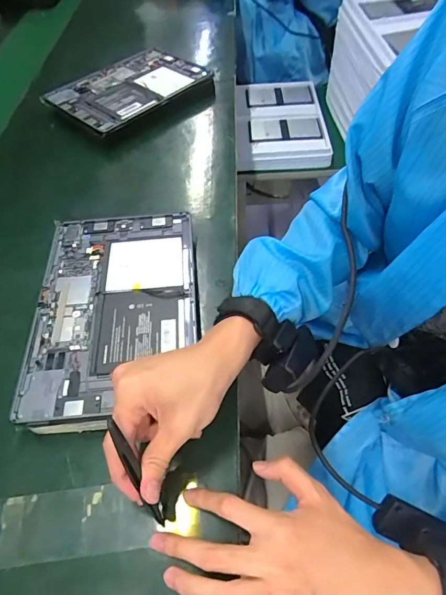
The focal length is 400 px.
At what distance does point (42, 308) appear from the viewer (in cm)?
42.1

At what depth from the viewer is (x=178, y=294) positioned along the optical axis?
427mm

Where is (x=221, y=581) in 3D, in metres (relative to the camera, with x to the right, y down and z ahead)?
(-0.001, 0.201, 0.283)

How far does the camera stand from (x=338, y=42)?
38.22 inches

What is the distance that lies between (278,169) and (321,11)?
0.520m

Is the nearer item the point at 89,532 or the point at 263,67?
the point at 89,532

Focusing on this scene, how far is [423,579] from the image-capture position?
0.964ft

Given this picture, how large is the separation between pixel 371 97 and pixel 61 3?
1005 mm

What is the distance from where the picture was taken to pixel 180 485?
34.1 cm

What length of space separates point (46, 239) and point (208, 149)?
28.1 cm

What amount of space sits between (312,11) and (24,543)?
128.9cm

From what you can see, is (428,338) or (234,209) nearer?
(428,338)

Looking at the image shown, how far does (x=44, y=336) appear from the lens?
0.401 meters

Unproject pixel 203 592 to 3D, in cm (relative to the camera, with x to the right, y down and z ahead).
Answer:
(-1.3, 20.5, 27.7)

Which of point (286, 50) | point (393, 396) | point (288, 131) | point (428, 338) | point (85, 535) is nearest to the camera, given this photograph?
point (85, 535)

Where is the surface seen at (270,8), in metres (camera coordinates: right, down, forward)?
(0.134, -0.806, 1.112)

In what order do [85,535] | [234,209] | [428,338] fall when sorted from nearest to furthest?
[85,535] < [428,338] < [234,209]

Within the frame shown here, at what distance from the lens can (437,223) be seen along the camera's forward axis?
270 mm

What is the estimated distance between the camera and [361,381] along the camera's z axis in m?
0.479

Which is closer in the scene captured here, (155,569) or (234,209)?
(155,569)

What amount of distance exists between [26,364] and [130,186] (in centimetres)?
30.0

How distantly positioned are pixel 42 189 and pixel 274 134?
591 millimetres

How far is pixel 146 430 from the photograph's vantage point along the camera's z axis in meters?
0.320
